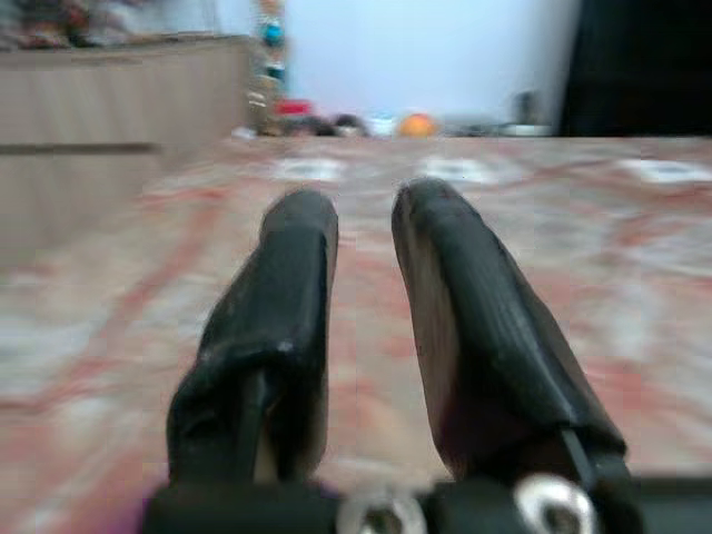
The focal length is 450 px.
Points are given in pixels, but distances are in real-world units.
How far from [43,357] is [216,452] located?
0.985 feet

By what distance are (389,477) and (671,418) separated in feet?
0.531

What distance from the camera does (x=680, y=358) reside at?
289 mm

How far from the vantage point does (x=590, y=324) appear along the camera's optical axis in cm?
32.7

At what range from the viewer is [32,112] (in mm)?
901

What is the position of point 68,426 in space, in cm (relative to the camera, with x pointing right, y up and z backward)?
(-15.6, -9.1, -24.6)

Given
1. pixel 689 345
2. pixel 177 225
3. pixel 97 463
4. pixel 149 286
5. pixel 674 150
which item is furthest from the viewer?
pixel 674 150

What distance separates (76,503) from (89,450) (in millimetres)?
32

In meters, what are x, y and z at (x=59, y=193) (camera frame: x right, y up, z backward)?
(-0.633, 0.148, -0.971)

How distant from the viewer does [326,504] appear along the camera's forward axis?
5.6cm

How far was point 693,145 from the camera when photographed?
2.976 feet

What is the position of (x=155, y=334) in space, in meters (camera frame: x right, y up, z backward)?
(-0.143, -0.053, -0.326)

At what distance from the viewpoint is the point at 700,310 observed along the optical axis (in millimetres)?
339

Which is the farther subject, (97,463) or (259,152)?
(259,152)

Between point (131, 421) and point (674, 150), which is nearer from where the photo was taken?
point (131, 421)

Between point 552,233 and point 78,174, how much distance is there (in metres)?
0.930

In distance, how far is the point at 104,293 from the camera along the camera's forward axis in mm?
385

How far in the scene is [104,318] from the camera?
0.346m

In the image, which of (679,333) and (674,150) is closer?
(679,333)

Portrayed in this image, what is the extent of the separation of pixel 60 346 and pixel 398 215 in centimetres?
31.1

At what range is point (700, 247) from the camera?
1.474 feet

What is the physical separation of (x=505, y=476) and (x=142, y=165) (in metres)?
0.982

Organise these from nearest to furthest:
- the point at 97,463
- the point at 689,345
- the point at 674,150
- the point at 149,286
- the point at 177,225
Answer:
the point at 97,463, the point at 689,345, the point at 149,286, the point at 177,225, the point at 674,150
